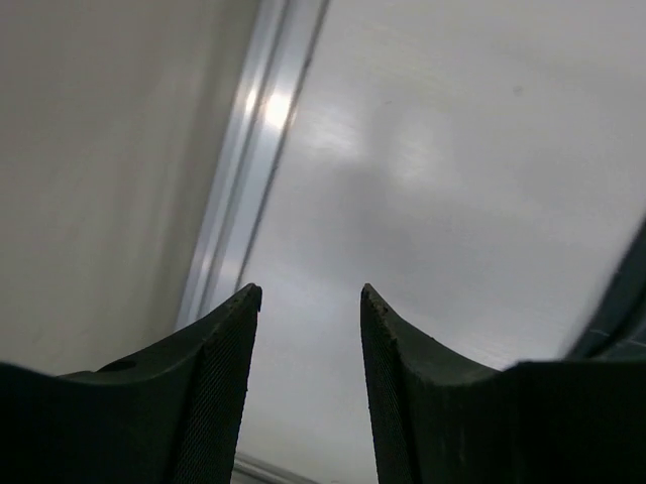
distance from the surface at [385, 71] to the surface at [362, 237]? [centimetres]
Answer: 13.2cm
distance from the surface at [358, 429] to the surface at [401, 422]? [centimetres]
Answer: 35.8cm
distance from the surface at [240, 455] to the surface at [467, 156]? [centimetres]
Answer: 37.1cm
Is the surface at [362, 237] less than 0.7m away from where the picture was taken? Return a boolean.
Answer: true
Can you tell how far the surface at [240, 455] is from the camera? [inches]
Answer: 16.4in
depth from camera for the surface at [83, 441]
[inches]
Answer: 1.8in
